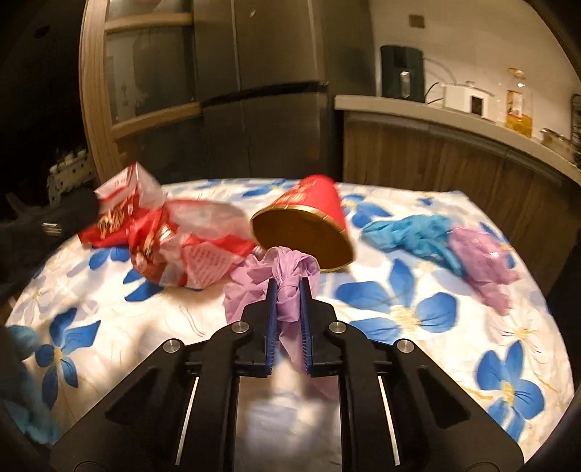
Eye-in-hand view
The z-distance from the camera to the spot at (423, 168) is 63 centimeters.
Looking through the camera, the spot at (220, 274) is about 17 centimeters away.
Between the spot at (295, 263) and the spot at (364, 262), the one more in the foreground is the spot at (295, 263).
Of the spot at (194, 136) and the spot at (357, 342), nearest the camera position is the spot at (357, 342).
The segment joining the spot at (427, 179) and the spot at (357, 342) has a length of 76 centimeters.
